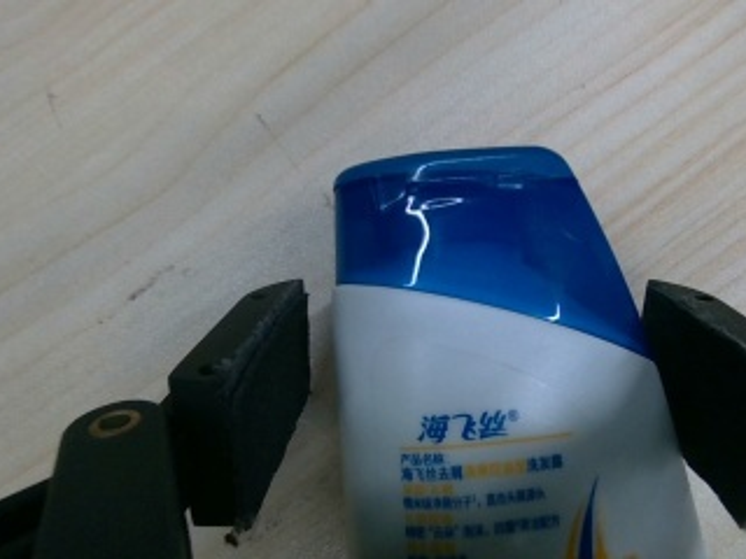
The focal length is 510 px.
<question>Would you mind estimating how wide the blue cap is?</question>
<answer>~27 mm</answer>
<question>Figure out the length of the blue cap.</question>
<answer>~45 mm</answer>
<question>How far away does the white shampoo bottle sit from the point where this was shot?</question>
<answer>~76 mm</answer>
